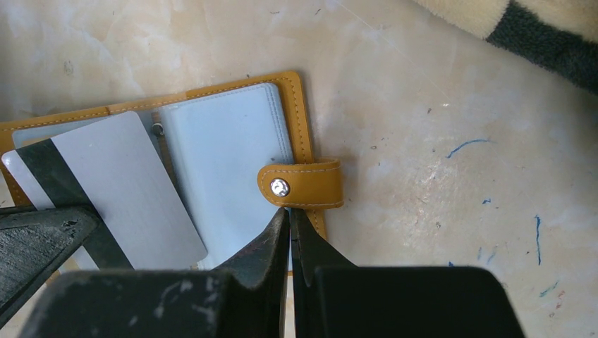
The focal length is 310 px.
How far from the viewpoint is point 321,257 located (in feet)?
0.28

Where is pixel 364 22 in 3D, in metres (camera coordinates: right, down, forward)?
(0.028, -0.064, 0.131)

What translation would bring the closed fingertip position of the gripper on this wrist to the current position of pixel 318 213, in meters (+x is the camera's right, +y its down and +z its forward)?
(0.013, 0.001, 0.003)

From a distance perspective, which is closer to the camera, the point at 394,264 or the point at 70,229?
the point at 70,229

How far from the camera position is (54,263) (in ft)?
0.42

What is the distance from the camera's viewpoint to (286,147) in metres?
0.14

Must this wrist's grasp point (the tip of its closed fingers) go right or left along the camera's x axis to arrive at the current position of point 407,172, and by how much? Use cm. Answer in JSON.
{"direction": "right", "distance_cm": 5.4}

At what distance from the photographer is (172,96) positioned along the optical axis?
0.16m

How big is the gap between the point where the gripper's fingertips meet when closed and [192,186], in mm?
54

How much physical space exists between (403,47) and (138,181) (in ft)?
0.45

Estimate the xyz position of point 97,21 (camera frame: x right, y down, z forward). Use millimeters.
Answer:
(-104, -77, 155)

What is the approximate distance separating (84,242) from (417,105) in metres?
0.17

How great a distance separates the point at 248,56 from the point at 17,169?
4.47 inches

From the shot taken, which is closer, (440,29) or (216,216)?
(440,29)

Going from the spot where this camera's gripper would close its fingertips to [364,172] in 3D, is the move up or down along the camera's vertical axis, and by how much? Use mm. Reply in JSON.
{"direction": "up", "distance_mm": 20}

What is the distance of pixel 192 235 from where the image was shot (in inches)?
6.37

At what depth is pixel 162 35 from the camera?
0.15 metres

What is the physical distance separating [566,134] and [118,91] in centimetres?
21.3

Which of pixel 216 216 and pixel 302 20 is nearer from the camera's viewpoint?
pixel 302 20

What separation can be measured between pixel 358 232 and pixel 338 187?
3.2cm

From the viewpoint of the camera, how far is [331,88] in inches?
5.53

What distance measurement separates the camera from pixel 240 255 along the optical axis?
0.09 meters

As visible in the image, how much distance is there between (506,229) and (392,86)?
0.08 meters

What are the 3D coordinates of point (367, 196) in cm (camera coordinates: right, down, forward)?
(3.3, 1.2, 14.9)

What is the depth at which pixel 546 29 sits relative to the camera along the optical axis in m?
0.10
